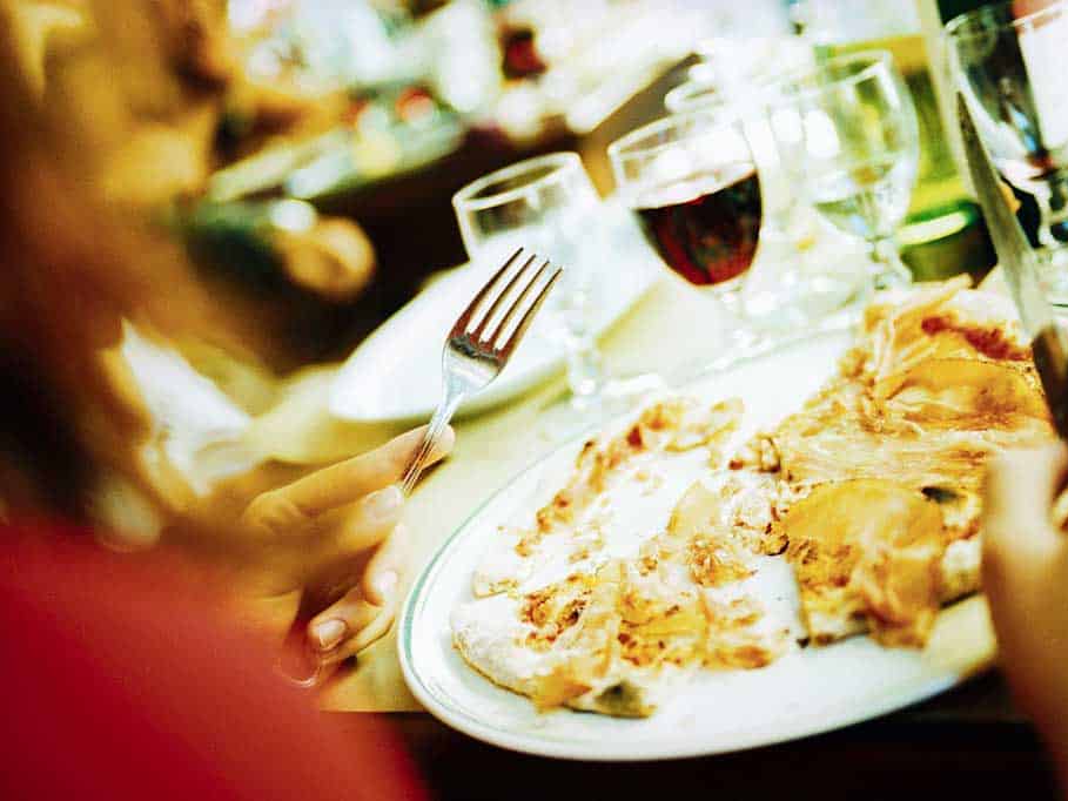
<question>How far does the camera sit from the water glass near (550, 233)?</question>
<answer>0.66 m</answer>
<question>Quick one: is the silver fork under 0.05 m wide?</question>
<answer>yes</answer>
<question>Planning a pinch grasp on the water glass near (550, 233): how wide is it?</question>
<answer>0.07 m</answer>
